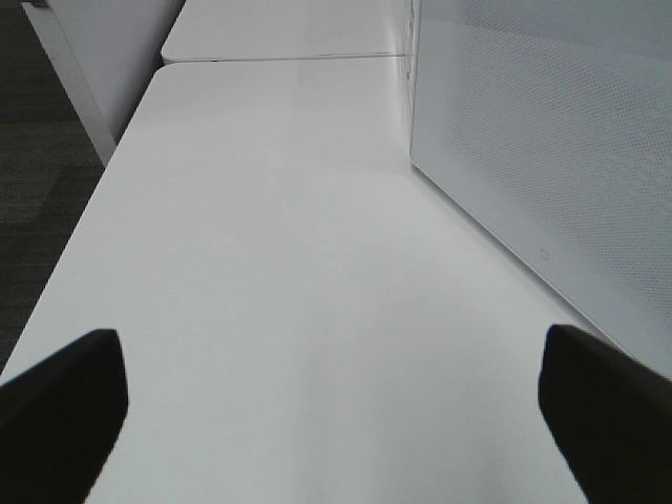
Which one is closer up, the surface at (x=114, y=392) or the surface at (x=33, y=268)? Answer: the surface at (x=114, y=392)
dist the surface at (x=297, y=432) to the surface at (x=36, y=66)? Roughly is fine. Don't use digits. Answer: two thousand five hundred seventy-three millimetres
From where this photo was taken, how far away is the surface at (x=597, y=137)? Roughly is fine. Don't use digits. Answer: three hundred twenty-five millimetres
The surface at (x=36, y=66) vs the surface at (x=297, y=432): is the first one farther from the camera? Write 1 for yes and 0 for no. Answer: 1
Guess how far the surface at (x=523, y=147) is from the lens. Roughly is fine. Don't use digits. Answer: three hundred eighty-nine millimetres
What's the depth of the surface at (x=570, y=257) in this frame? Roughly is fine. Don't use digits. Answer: four hundred two millimetres
